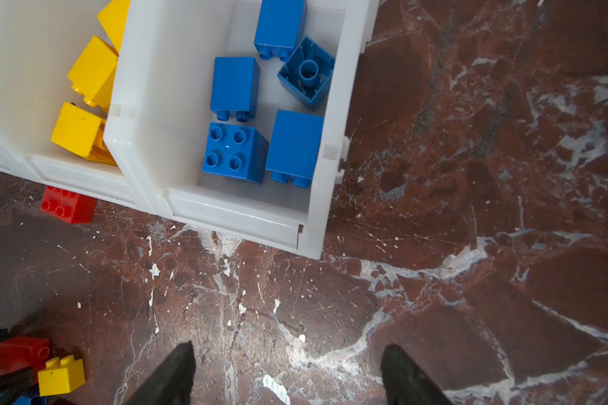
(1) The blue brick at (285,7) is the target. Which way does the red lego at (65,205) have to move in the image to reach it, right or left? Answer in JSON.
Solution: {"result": "right"}
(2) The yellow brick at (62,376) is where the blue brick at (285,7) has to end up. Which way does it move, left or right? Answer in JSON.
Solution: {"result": "left"}
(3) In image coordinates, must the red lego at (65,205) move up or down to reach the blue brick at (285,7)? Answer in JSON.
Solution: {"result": "up"}
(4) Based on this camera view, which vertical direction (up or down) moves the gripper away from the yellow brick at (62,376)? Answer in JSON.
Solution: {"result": "up"}
